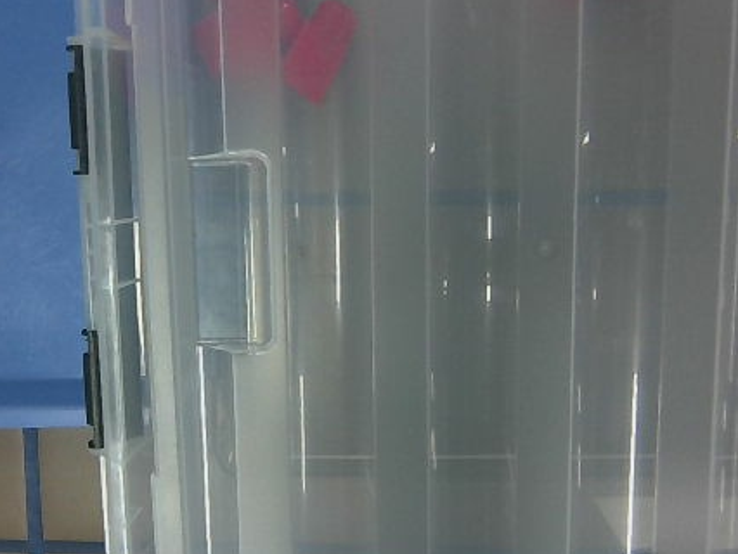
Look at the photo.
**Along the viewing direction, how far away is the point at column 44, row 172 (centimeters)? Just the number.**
48.2

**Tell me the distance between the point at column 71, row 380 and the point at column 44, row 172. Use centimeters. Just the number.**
13.2

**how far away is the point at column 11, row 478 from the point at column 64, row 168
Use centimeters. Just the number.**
20.7

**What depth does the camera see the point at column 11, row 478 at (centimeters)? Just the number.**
50.8

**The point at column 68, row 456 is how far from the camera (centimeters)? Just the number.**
50.9

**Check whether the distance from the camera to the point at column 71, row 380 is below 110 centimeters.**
Yes.

